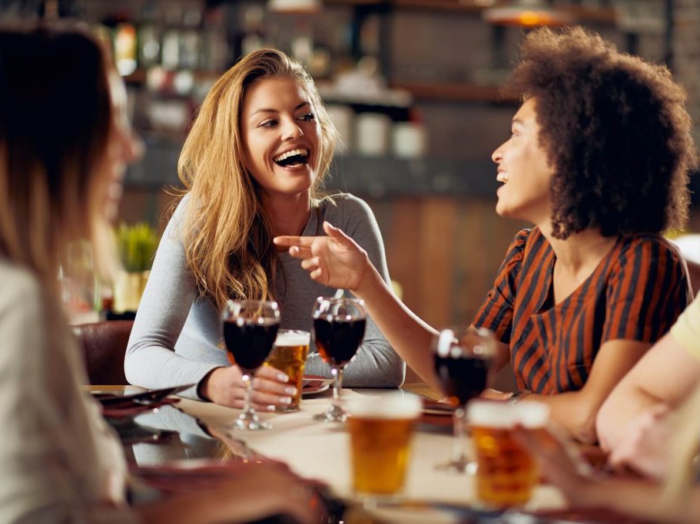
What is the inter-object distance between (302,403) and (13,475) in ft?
2.49

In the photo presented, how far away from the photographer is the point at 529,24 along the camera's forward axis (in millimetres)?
5263

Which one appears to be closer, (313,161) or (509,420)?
(509,420)

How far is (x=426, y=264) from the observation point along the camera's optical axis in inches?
229

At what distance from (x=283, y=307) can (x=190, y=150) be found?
0.44 m

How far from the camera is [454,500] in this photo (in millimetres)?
1005

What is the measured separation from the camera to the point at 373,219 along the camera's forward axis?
235 cm

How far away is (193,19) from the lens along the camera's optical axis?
18.7 feet

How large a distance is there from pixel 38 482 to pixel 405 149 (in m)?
5.15

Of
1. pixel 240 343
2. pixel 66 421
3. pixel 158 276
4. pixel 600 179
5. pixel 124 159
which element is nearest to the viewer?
pixel 66 421

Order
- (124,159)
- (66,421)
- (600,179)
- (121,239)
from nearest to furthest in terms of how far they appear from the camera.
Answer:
(66,421) < (124,159) < (600,179) < (121,239)

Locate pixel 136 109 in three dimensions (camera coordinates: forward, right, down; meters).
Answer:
(5.60, -1.27, -0.91)

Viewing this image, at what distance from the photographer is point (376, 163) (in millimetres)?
5569

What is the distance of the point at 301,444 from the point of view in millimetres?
1261

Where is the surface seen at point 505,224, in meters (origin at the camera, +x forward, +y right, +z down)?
(5.86, 0.97, -0.24)

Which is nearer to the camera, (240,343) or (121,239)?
(240,343)

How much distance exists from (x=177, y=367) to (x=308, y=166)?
0.68 m

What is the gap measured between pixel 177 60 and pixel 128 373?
4.04m

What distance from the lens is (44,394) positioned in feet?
2.72

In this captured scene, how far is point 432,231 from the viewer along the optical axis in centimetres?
579

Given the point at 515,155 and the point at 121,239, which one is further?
the point at 121,239

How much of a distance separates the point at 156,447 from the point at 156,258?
84cm

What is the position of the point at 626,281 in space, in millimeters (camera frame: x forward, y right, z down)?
(1592, 470, 34)
